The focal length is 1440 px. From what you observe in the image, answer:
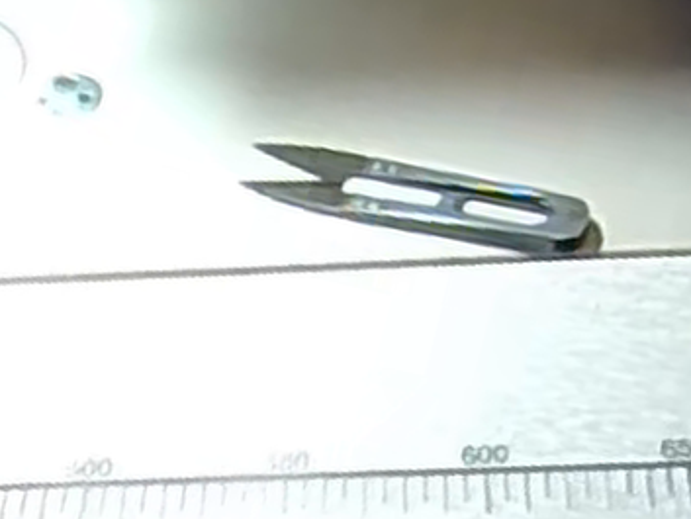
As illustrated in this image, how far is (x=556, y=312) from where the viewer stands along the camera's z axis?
0.386 meters

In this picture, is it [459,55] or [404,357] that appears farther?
[459,55]

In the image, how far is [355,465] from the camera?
36.2cm

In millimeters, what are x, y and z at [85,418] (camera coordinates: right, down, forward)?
(-67, 41, 375)

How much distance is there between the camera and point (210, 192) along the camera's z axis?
0.423 metres

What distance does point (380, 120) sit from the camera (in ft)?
1.435

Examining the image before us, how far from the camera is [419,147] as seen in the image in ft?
1.405

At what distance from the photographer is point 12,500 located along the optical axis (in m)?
0.363

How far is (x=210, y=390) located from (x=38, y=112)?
12.0 cm

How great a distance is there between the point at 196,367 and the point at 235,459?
0.031 metres

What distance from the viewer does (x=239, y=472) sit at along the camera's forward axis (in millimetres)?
363

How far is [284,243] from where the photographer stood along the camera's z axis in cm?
41.1

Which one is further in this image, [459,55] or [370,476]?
[459,55]

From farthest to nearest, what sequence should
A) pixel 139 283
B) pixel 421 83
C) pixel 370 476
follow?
pixel 421 83 > pixel 139 283 > pixel 370 476

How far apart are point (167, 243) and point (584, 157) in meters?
0.124

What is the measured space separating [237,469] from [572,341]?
9.4 cm

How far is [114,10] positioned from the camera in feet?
1.559

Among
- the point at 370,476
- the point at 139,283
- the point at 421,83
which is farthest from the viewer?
the point at 421,83

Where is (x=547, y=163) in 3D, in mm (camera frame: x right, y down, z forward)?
(59, -28, 423)

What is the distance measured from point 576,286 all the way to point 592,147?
5.4cm

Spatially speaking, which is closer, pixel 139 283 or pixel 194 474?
pixel 194 474

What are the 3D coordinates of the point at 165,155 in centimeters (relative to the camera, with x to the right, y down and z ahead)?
(-5.4, -3.1, 43.2)

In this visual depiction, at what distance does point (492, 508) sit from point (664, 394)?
0.181ft
